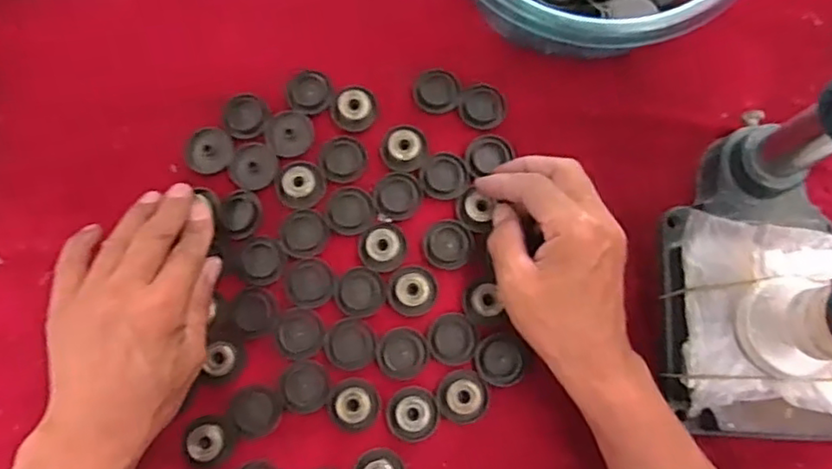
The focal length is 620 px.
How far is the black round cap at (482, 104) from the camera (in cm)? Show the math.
Endpoints: (457, 107), (506, 107)
Physical size ≈ 3.4 cm
Size in the image = 506 - 457 = 49 px
Distance = focal length * physical size / size in the image = 620 * 3.4 / 49 = 43.0 cm
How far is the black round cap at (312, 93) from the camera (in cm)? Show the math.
Endpoints: (286, 92), (332, 92)
Physical size ≈ 3.2 cm
Size in the image = 332 - 286 = 46 px
Distance = focal length * physical size / size in the image = 620 * 3.2 / 46 = 43.1 cm
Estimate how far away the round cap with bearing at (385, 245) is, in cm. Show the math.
Endpoints: (382, 223), (382, 273)
Physical size ≈ 3.3 cm
Size in the image = 273 - 223 = 50 px
Distance = focal length * physical size / size in the image = 620 * 3.3 / 50 = 40.9 cm
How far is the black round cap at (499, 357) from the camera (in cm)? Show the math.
Endpoints: (499, 333), (499, 387)
Physical size ≈ 3.5 cm
Size in the image = 387 - 333 = 54 px
Distance = focal length * physical size / size in the image = 620 * 3.5 / 54 = 40.2 cm
